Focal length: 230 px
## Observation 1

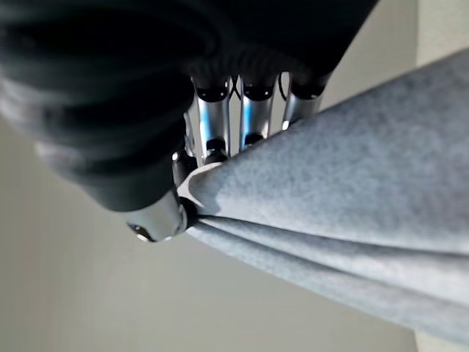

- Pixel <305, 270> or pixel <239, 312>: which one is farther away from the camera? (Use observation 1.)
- pixel <239, 312>
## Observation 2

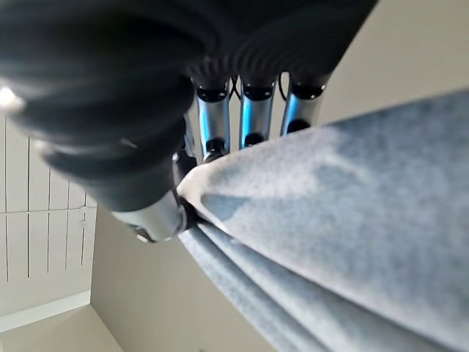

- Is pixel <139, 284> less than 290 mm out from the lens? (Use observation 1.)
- no
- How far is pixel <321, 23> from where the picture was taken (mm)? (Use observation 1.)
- 61 mm
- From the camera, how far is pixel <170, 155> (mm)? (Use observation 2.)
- 72 mm
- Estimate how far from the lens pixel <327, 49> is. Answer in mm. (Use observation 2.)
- 75 mm
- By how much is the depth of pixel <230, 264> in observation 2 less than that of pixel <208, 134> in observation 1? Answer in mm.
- 51 mm
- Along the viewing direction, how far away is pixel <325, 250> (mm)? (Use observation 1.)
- 73 mm
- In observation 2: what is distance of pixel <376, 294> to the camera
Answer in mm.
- 57 mm
